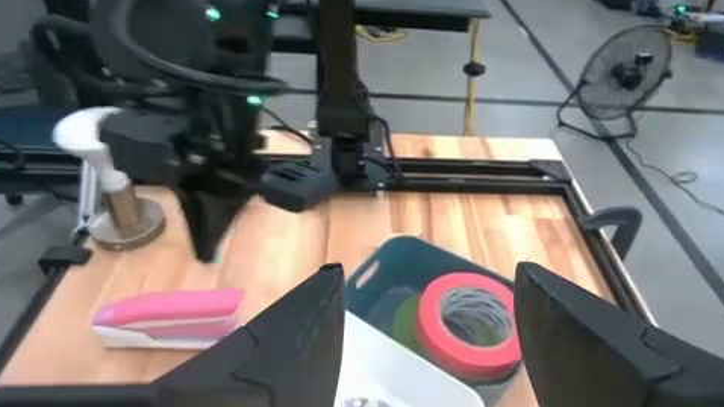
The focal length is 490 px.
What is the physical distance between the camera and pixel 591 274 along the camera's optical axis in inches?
26.64

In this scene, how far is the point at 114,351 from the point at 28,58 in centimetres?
162.9

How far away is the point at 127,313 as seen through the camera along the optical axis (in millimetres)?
537

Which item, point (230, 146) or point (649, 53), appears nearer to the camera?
point (230, 146)

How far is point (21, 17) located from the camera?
167.4 cm

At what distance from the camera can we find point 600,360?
69mm

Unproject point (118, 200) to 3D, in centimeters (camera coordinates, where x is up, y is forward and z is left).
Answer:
(0.4, 67.3, 32.5)

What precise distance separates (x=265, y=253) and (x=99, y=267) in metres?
0.21

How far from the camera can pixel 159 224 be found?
2.330 ft

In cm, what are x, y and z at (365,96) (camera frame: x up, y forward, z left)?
(15.9, 72.5, -0.7)

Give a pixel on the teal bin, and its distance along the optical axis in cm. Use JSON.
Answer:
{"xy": [396, 283], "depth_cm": 62.9}

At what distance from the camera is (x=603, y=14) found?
453.6 cm

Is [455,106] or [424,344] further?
[455,106]

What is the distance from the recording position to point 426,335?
0.49m

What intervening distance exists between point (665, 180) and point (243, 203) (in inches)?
102.80

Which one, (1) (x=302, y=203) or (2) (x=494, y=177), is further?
(2) (x=494, y=177)

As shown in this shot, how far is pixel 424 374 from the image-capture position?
46.9 cm

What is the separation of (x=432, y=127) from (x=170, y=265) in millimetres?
2191
